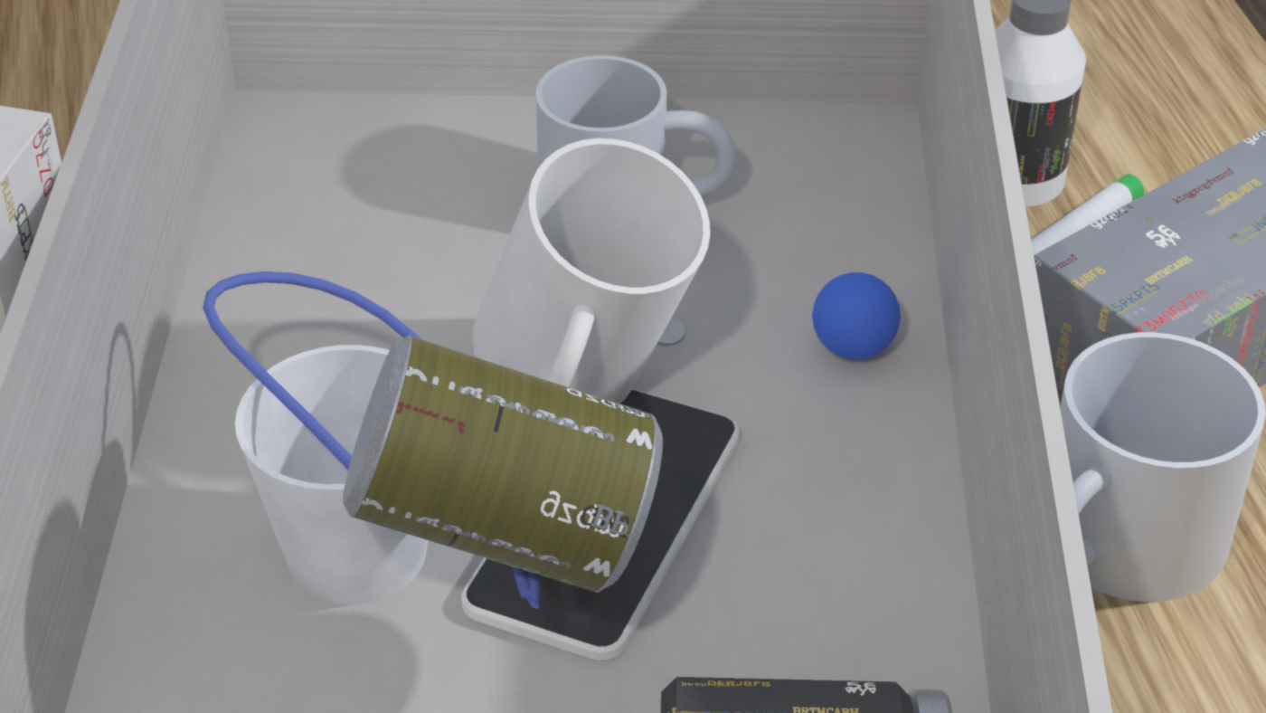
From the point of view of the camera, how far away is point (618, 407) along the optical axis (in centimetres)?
86.7

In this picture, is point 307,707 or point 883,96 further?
point 883,96

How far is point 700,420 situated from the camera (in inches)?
40.85

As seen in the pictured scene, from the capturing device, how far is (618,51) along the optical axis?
122.4 cm

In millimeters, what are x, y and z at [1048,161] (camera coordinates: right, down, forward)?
(219, -103, 1160)

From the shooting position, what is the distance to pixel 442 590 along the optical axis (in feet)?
3.177

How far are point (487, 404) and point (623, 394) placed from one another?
0.672 ft

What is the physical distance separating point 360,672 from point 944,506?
0.907 ft

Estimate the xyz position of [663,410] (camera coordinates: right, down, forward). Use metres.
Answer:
(0.014, 0.025, 1.043)

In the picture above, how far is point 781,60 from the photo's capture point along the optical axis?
4.019ft

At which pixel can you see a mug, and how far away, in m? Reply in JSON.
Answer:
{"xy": [1149, 501], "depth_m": 0.929}

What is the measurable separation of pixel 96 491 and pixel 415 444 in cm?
20.4

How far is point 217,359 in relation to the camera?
1.080m

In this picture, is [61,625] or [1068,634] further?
[61,625]

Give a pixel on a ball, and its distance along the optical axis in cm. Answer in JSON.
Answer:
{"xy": [856, 316], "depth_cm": 105.3}

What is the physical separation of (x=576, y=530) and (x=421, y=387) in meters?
0.080

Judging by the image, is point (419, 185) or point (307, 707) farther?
point (419, 185)

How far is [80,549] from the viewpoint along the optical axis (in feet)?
3.073

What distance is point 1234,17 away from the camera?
1.314m
